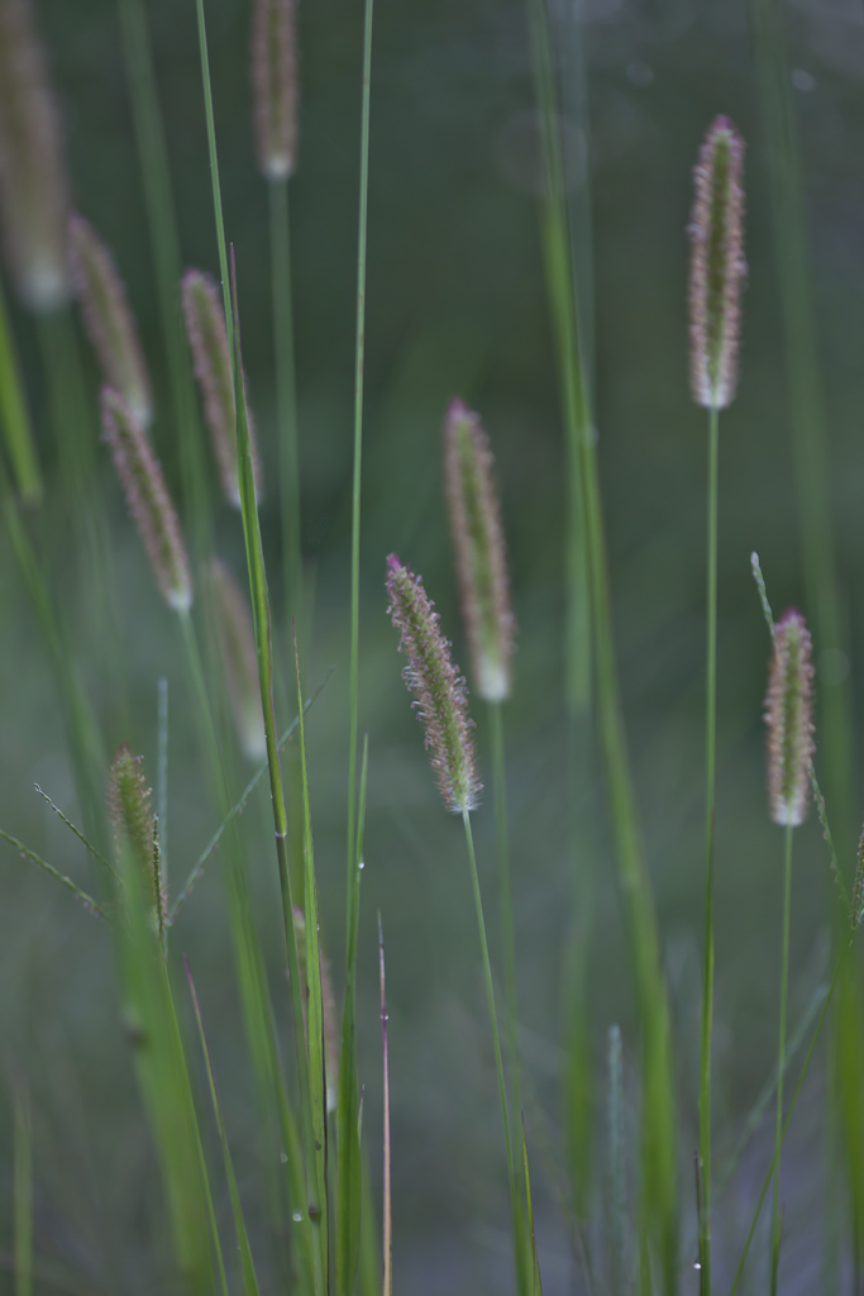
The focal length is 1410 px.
[INFO] the grass seed head near x=478, y=551 estimated length (mm): 53
[INFO] breadth of the grass seed head near x=478, y=551 (mm): 8
[INFO] the tall slender stem near x=706, y=887 z-depth (mm): 202
[INFO] the grass seed head near x=478, y=551 distance from the tall slender stem near x=706, y=887 (mm): 74
[INFO] the grass seed head near x=478, y=551 camera depth (mm): 245
